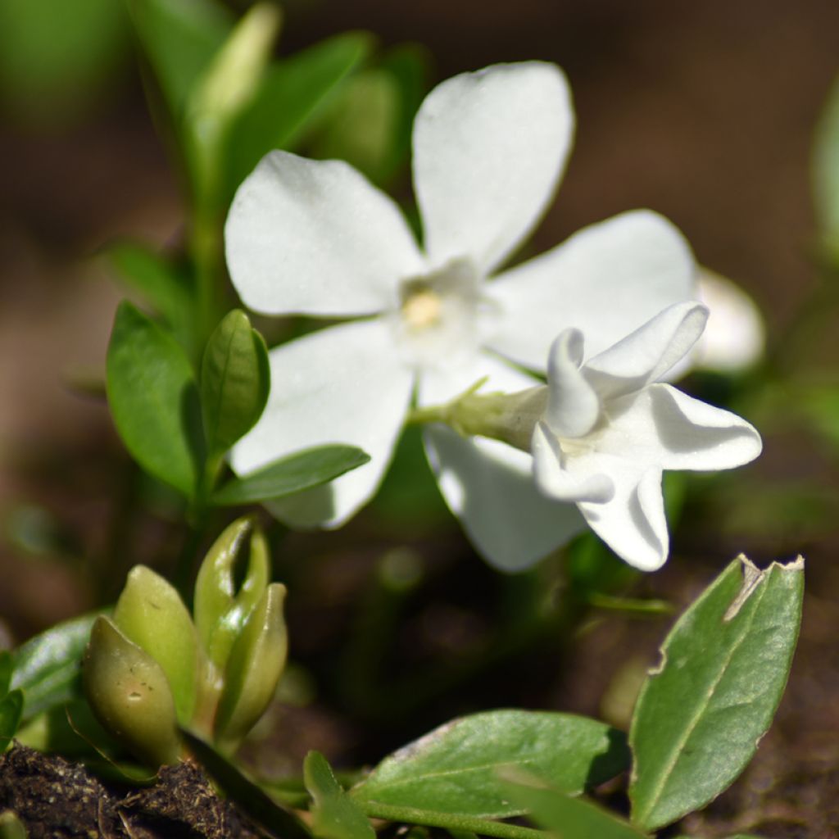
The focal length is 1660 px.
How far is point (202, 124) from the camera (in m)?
0.105
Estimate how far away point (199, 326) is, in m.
0.110
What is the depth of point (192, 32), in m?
0.116
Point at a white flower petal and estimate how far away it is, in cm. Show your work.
Pixel: (489, 160)
Endpoints: (442, 263), (529, 61)
Size in the image = sqrt((529 - 442)^2 + (263 - 61)^2) = 220 px
Actual size: about 1.3 cm
Distance = focal length * actual size / size in the image = 1660 * 1.3 / 220 = 9.8 cm
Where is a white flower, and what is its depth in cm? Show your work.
Pixel: (440, 297)
Endpoints: (297, 523), (565, 83)
Size in the image = sqrt((565 - 297)^2 + (523 - 83)^2) = 515 px
Actual size: about 3.0 cm
Distance = focal length * actual size / size in the image = 1660 * 3.0 / 515 = 9.7 cm
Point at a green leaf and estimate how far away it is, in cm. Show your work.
Pixel: (488, 750)
Endpoints: (352, 791), (624, 740)
Size in the image = sqrt((624 - 352)^2 + (791 - 740)^2) = 277 px
Actual size: about 1.4 cm
Distance = focal length * actual size / size in the image = 1660 * 1.4 / 277 = 8.4 cm
